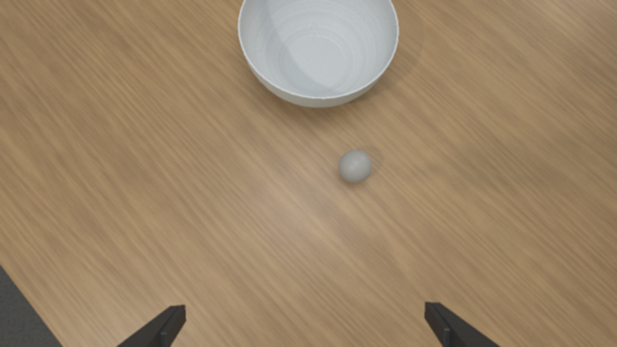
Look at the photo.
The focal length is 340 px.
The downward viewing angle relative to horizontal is 76°.
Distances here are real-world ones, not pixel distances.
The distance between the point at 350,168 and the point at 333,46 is 18.2 cm.
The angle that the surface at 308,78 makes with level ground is 0°.
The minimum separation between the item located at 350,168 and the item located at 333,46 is 5.4 cm.
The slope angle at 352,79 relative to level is 36°.
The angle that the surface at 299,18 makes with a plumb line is 51°.
